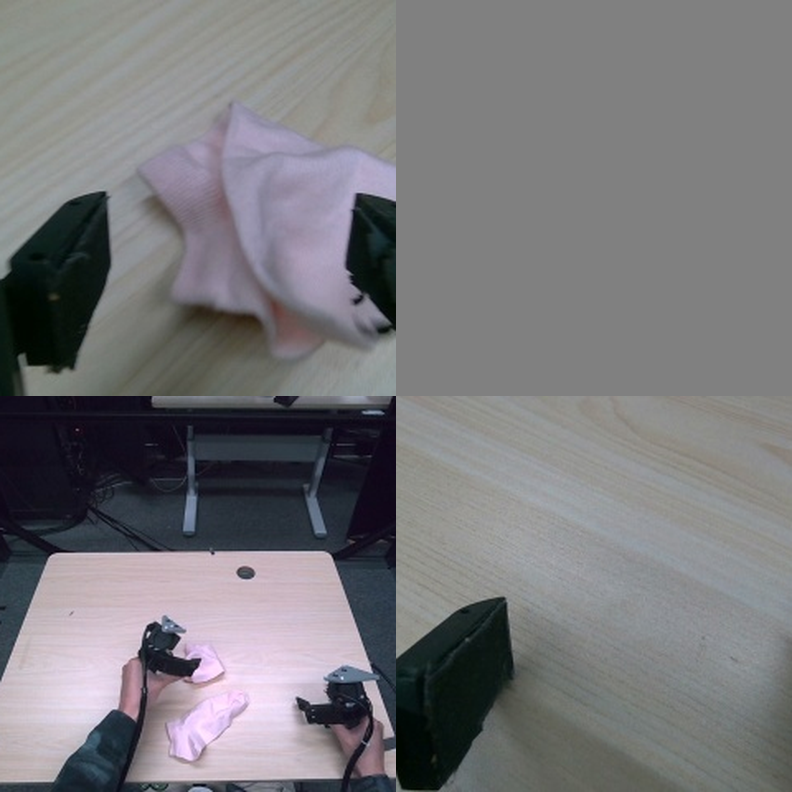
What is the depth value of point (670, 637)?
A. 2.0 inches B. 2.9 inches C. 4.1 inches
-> C
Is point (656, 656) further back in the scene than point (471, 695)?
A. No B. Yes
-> B
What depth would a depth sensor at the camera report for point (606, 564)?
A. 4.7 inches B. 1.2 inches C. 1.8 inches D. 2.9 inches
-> A
